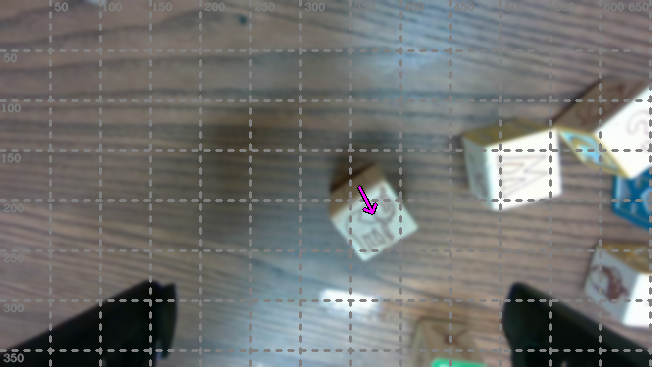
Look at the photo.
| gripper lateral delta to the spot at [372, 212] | right: 2.1 cm |
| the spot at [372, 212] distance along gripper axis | 5.7 cm |
